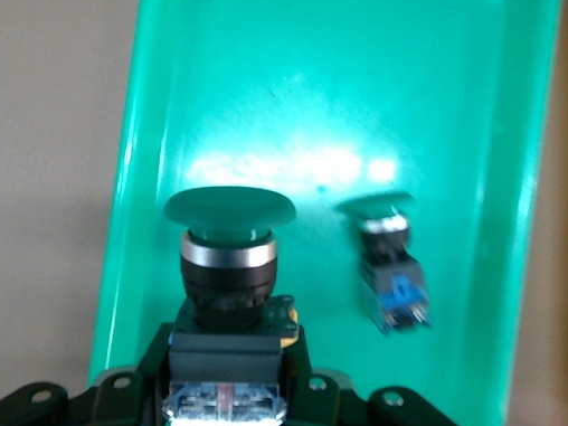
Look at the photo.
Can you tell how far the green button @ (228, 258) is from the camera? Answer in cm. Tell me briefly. Roughly 12.3 cm from the viewpoint.
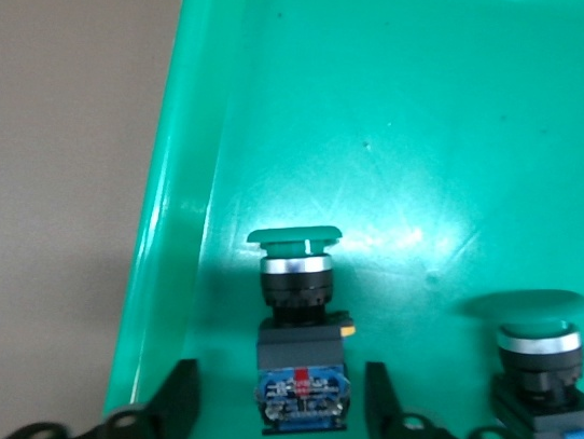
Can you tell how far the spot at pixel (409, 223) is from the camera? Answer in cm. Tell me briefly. Roughly 18.8 cm from the viewpoint.
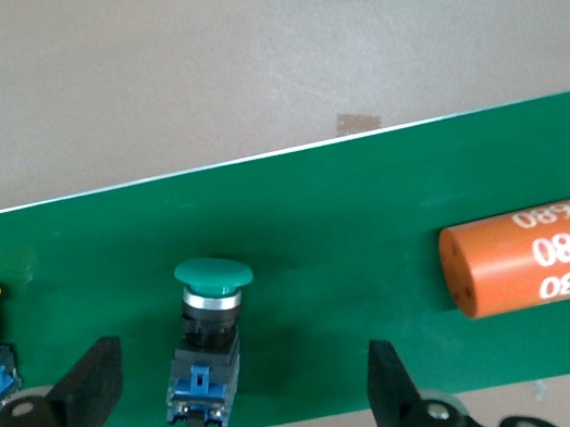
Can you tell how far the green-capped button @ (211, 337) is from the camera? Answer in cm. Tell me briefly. Roughly 20.2 cm from the viewpoint.
